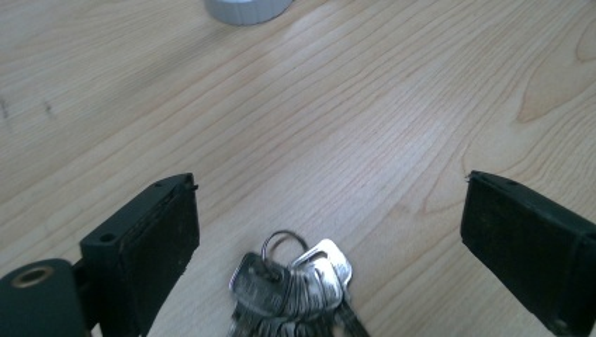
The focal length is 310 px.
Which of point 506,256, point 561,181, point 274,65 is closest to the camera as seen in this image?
point 506,256

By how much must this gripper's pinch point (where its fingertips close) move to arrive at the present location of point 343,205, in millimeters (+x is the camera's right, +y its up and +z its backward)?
(10, -9, -21)

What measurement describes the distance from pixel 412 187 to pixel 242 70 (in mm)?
110

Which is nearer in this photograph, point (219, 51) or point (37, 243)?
point (37, 243)

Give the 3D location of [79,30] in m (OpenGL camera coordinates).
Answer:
(-0.141, 0.090, -0.195)

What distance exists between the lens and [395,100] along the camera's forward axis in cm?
15.7

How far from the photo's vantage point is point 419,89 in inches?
6.28

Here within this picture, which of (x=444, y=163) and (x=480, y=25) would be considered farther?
(x=480, y=25)

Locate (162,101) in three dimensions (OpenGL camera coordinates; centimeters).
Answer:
(-7.4, 3.7, -16.6)

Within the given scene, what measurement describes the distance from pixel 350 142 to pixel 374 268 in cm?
5.9

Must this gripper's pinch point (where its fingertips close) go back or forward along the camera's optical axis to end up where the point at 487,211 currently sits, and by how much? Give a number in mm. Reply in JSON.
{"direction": "back", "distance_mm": 34}

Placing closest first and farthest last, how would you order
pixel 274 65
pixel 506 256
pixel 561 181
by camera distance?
pixel 506 256
pixel 561 181
pixel 274 65

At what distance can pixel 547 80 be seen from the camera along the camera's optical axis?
0.157 meters

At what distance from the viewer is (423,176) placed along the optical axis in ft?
0.454

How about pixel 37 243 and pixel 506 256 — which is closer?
pixel 506 256

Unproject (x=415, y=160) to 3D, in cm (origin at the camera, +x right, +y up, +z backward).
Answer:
(5.4, 0.4, -14.2)

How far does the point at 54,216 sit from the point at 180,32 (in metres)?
0.124

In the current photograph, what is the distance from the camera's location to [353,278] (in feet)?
0.397

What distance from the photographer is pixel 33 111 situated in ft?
0.553

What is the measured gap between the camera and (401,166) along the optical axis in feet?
0.463

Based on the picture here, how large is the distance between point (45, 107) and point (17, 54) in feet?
0.176

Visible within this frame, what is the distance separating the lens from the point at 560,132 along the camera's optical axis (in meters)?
0.144

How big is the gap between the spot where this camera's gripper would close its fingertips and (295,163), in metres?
0.035

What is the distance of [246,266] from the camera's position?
12.4 centimetres

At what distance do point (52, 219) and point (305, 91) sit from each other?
0.136m

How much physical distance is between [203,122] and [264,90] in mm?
37

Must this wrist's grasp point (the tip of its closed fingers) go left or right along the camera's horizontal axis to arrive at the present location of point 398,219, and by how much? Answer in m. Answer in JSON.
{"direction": "right", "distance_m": 0.033}
